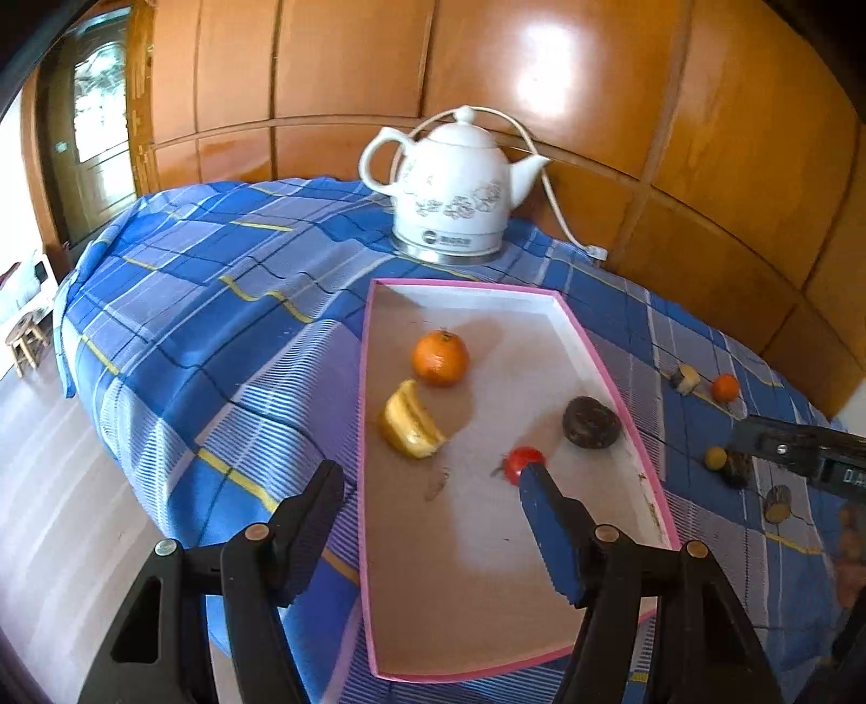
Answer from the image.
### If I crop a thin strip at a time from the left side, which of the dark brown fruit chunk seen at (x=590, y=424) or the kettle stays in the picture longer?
the dark brown fruit chunk

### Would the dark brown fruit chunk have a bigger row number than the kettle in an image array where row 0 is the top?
yes

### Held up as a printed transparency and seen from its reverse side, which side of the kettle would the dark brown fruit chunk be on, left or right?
left

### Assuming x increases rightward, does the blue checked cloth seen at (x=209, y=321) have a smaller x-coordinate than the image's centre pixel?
yes

